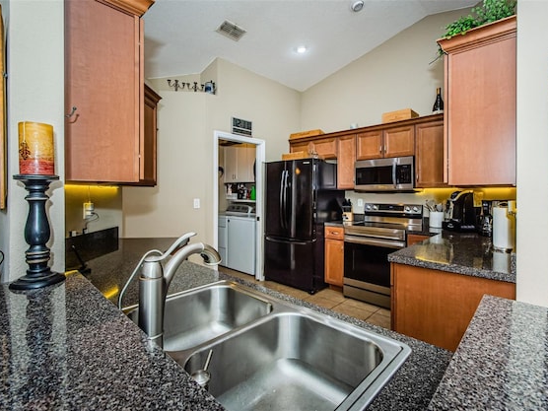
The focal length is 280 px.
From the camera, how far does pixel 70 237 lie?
1.97 m

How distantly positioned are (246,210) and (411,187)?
2.59 metres

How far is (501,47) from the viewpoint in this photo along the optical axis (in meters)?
1.79

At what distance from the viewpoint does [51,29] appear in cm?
118

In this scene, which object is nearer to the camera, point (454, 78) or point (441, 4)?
point (454, 78)

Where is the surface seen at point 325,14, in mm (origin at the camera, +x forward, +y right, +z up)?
(3122, 588, 2151)

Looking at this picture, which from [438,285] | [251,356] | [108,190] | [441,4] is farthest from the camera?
[441,4]

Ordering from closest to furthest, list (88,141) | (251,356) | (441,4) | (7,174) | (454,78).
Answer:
(251,356), (7,174), (88,141), (454,78), (441,4)

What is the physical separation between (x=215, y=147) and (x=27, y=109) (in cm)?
256

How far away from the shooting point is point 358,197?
407 cm

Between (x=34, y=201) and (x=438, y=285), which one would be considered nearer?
(x=34, y=201)

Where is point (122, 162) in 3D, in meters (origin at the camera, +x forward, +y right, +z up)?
(1.53, -0.80, 0.23)

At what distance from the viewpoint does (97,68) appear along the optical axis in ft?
4.64

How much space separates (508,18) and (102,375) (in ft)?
8.68

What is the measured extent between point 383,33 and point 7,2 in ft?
12.4

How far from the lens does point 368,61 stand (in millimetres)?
3967

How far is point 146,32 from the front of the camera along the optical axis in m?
2.99

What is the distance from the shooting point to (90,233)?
2.17 metres

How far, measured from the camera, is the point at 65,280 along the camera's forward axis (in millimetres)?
1108

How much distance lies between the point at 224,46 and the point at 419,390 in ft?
12.5

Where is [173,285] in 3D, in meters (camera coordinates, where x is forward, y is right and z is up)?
(1.38, -0.48, -0.39)

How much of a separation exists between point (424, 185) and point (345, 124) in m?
1.64
